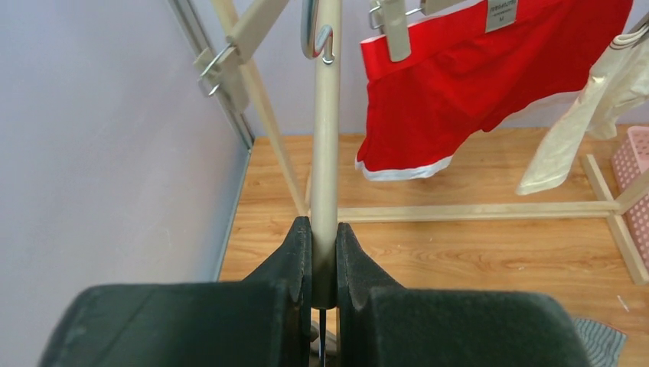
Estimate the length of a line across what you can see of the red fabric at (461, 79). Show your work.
Physical size ≈ 29.2 cm
Opposite edges: (367, 113), (623, 24)
Size in the image = √((623 - 367)² + (113 - 24)²) = 271 px
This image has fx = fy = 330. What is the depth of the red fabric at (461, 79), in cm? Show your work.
Distance from the camera = focal length × physical size / size in the image = 330 × 29.2 / 271 = 35.6 cm
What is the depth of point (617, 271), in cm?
57.4
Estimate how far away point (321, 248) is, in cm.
11.9
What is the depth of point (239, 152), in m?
0.838
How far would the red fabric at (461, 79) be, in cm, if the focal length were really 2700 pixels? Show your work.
Distance from the camera = focal length × physical size / size in the image = 2700 × 29.2 / 271 = 290.9 cm
